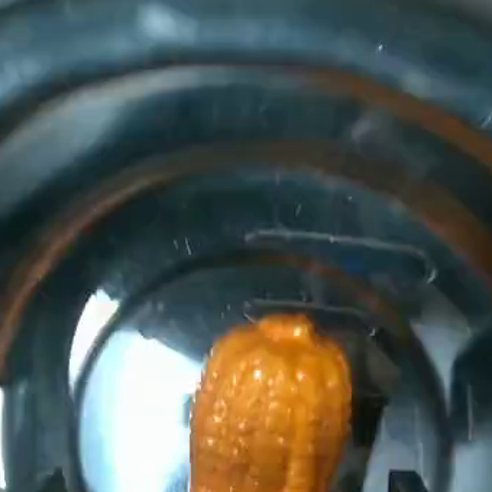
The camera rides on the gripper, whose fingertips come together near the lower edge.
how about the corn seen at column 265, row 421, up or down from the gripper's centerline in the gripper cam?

up

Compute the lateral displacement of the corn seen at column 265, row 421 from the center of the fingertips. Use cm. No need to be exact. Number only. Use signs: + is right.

1

